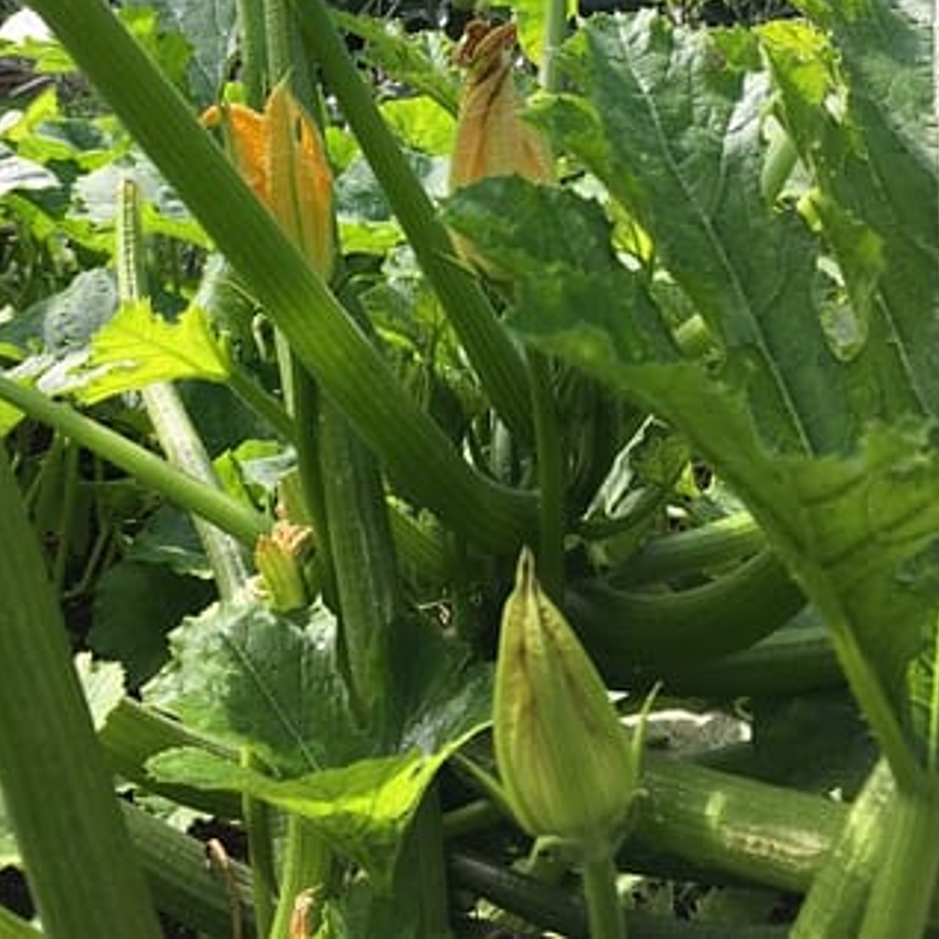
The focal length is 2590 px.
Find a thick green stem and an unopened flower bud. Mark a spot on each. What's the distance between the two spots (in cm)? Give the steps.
Thick green stem: at (261, 252), depth ~ 104.7 cm
Unopened flower bud: at (559, 730), depth ~ 92.2 cm
Difference across the image ~ 19.9 cm
Depth difference = 104.7 - 92.2 = 12.5 cm
Distance = sqrt(difference across the image**2 + depth difference**2) = sqrt(19.9**2 + 12.5**2) = 23.5 cm
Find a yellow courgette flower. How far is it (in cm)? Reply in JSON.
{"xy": [284, 169], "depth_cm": 109.9}
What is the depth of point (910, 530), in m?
0.859
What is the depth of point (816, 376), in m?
0.958
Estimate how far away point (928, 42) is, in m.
1.059
